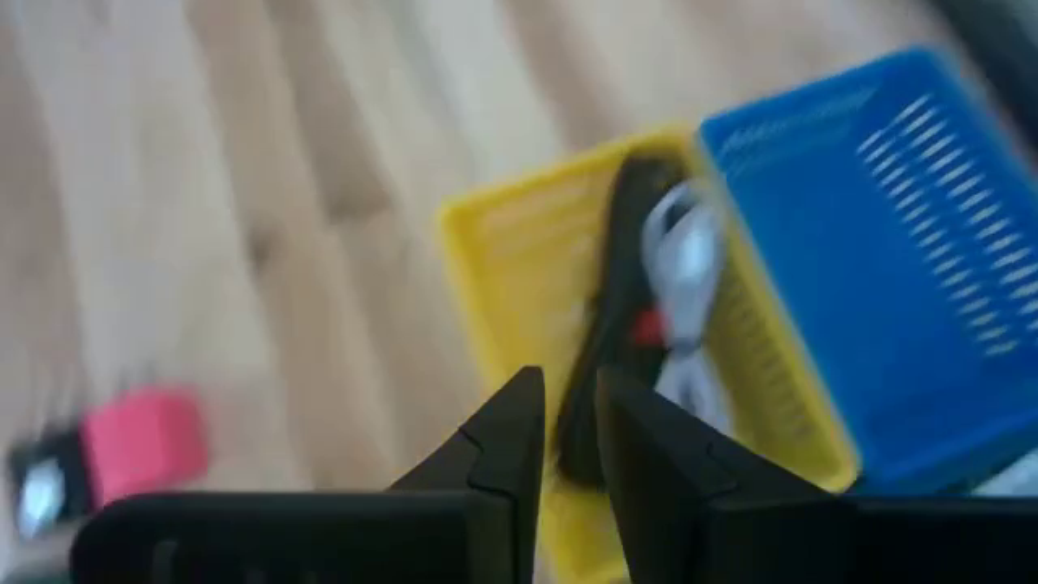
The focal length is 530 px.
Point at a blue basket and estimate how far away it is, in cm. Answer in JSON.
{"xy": [884, 203], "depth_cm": 26.3}
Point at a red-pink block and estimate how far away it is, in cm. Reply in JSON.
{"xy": [141, 432], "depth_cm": 21.6}
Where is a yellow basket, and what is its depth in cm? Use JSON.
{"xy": [521, 232], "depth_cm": 23.8}
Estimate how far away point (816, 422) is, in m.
0.19
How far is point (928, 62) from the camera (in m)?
0.22
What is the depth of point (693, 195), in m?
0.20
